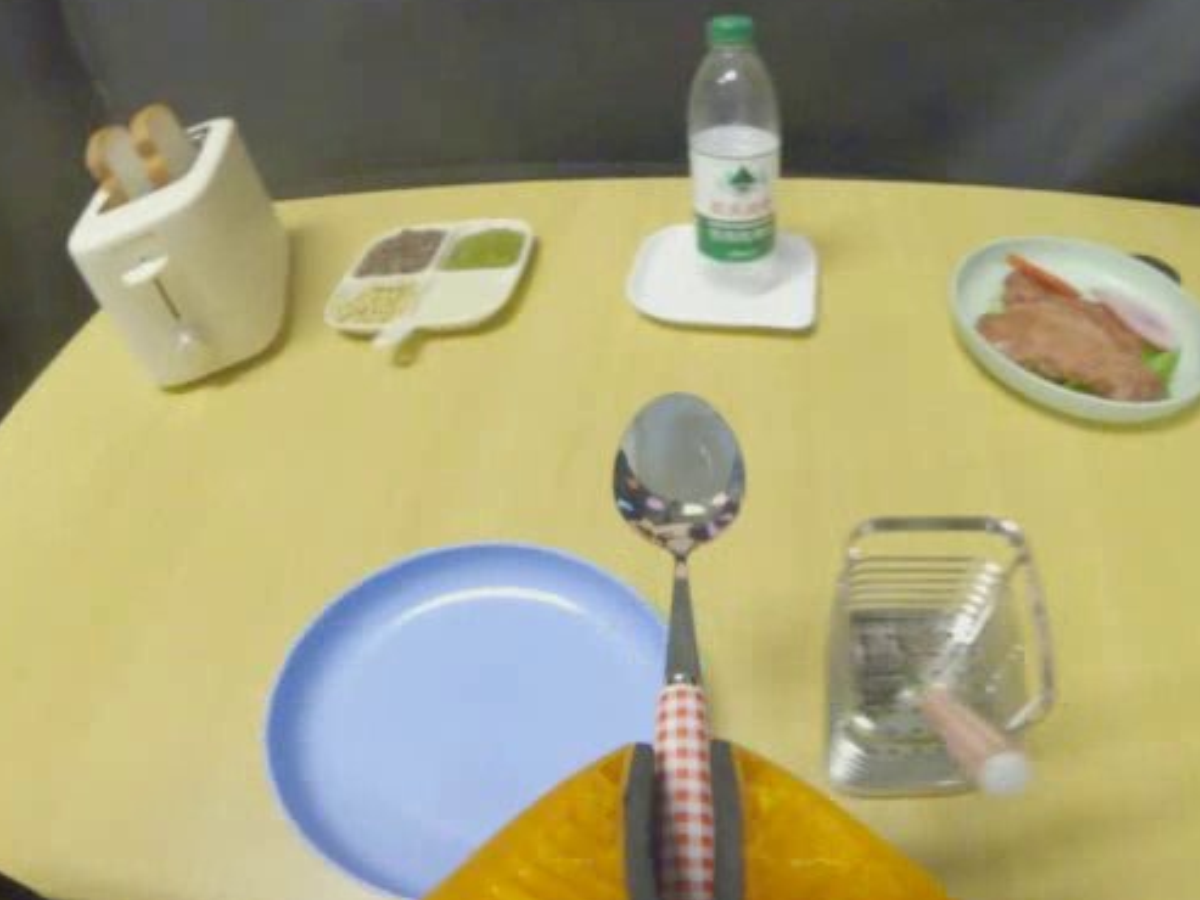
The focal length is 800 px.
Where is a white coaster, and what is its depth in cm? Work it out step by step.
Pixel: (702, 293)
Opposite edges: (631, 272), (816, 281)
Apparent span = sqrt((816 - 631)^2 + (281 - 272)^2) = 185 px
Real span: about 14.4 cm
Depth = focal length * real span / apparent span = 800 * 14.4 / 185 = 62.3 cm
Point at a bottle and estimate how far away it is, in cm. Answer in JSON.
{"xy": [733, 115], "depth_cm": 48.1}
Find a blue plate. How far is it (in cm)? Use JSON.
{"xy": [473, 670], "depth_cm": 36.7}
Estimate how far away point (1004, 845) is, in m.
0.286
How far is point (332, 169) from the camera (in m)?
0.844
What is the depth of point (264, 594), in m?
0.412
